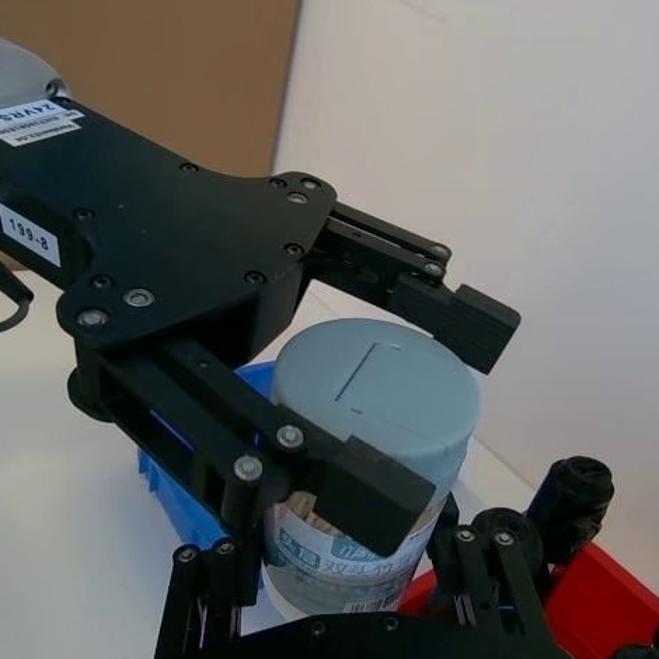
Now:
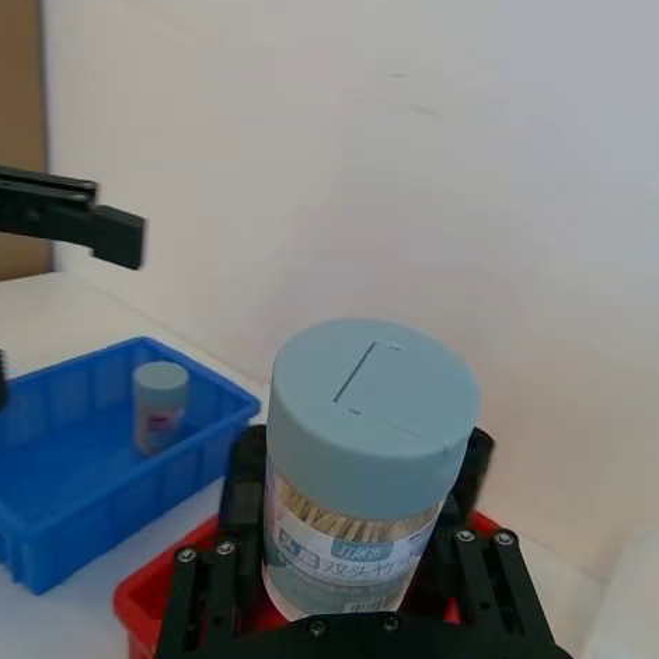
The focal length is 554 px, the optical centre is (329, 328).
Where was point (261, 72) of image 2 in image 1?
[533, 84]
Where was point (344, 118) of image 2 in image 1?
[630, 147]
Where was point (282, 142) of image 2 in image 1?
[541, 165]
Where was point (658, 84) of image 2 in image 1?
out of view
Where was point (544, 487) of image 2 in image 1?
out of view
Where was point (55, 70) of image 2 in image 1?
[301, 63]
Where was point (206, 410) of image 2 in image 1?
hidden
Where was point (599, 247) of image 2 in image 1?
out of view
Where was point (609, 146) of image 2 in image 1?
out of view
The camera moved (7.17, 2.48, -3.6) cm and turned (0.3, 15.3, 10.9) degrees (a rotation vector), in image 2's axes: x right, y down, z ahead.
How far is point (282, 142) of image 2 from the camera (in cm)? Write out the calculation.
Match in image 1: (541, 165)
Lens distortion: small
Corrected for the turn = (541, 165) rotated by (-0.3, -15.3, -10.9) degrees = (353, 155)
Disparity in x = 353 - 282 = 71 px
Pixels from centre = 353 - 329 = 24 px
Depth = (focal length · move right - pixels from centre · move ahead) / disparity = (554 · 7.17 - 24 · (-3.6)) / 71 = (3972.18 - (-86.4)) / 71 = 4058.58 / 71 = 57.2 cm
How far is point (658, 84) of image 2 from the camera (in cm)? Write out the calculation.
Match in image 1: out of view, so can't triangulate
Depth ≈ 37.2 cm
